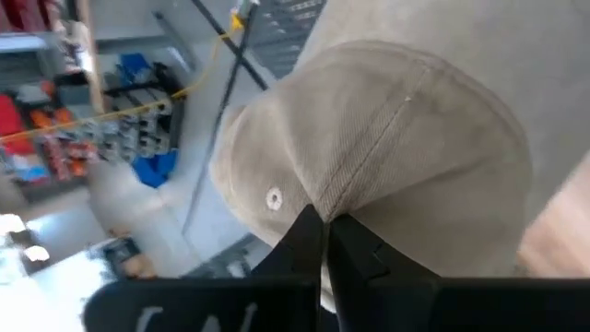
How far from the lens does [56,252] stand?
4406 mm

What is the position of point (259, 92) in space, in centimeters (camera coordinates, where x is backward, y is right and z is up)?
(-207.1, -26.4, 52.9)

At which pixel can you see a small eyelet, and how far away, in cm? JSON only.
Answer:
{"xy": [274, 199], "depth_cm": 11.4}

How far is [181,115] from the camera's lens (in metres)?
2.98

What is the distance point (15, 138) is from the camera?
2038 millimetres

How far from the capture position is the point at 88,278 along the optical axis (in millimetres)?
4203

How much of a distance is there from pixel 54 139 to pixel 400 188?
291.4 cm

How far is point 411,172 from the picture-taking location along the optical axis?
0.11 meters

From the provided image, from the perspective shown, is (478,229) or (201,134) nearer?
(478,229)

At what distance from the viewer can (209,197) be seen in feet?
10.48

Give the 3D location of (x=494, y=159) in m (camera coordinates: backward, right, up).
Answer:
(-0.124, 0.082, 0.004)

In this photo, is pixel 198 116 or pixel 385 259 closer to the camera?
pixel 385 259

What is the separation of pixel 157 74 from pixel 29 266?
3510 mm

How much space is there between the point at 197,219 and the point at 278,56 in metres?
3.51

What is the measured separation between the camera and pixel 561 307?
0.04 metres

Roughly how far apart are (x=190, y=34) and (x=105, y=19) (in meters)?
1.76

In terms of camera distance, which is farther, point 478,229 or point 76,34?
point 76,34

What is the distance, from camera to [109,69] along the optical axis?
3217 mm
